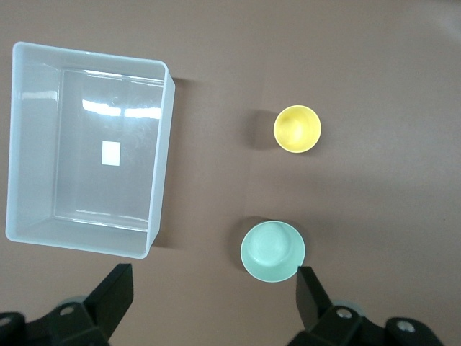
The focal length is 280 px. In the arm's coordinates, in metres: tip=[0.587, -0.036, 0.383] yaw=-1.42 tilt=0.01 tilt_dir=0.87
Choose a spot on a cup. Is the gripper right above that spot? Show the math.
Cup: pixel (297, 128)
Where the gripper would land: (229, 191)
Error right in the image: about 0.134 m
Error up in the image: about 0.120 m
Image right, in the arm's axes = (cos(yaw), sin(yaw)) = (cos(-1.42), sin(-1.42)) = (0.150, -0.989)
Image up, in the arm's axes = (-sin(yaw), cos(yaw)) = (0.989, 0.150)
Move = error right * image right + error up * image up = 0.134 * (0.150, -0.989) + 0.120 * (0.989, 0.150) = (0.139, -0.115) m
New position = tip + move = (0.587, -0.036) + (0.139, -0.115) = (0.726, -0.151) m
Length of the move = sqrt(0.139^2 + (-0.115)^2) = 0.180 m
Lined up (within 0.02 m)? 0.180 >= 0.02, so no
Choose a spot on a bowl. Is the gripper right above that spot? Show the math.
Bowl: pixel (272, 251)
Where the gripper would land: (229, 191)
Error right in the image: about 0.084 m
Error up in the image: about -0.124 m
Image right, in the arm's axes = (cos(yaw), sin(yaw)) = (cos(-1.42), sin(-1.42)) = (0.150, -0.989)
Image up, in the arm's axes = (-sin(yaw), cos(yaw)) = (0.989, 0.150)
Move = error right * image right + error up * image up = 0.084 * (0.150, -0.989) + (-0.124) * (0.989, 0.150) = (-0.110, -0.102) m
New position = tip + move = (0.587, -0.036) + (-0.110, -0.102) = (0.477, -0.138) m
Length of the move = sqrt((-0.110)^2 + (-0.102)^2) = 0.150 m
Lined up (within 0.02 m)? 0.150 >= 0.02, so no
